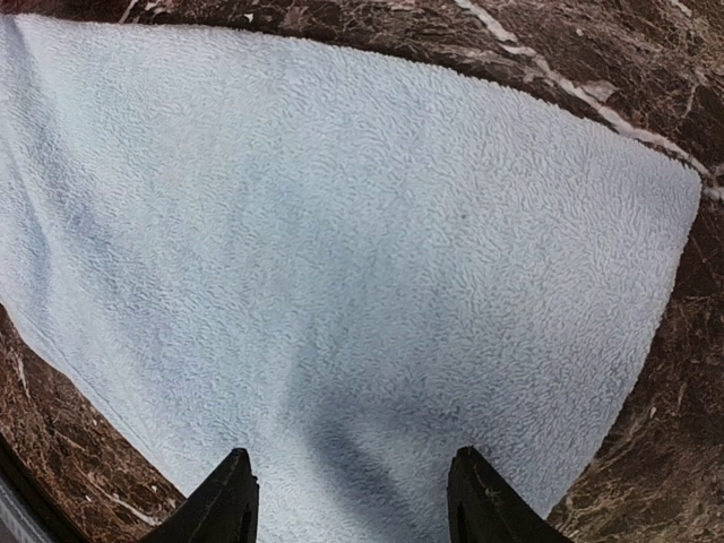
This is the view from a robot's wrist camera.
Input: I want to know how far the spot at pixel (x=291, y=100) is from the camera.
Output: 4.9 inches
Input: Find the distance between the spot at pixel (x=515, y=190) and the camera.
Output: 4.3 inches
Input: Straight-line distance, the spot at pixel (x=515, y=190) to the spot at pixel (x=541, y=179)?
Output: 0.4 inches
Input: How far into the scene is the spot at pixel (x=539, y=267), counting from the camera?
Output: 4.2 inches
Input: The spot at pixel (x=310, y=226): less than 3 inches from camera? Reply YES or NO.
Output: NO
Input: I'd like the distance from the camera to the spot at pixel (x=613, y=328).
Output: 4.1 inches
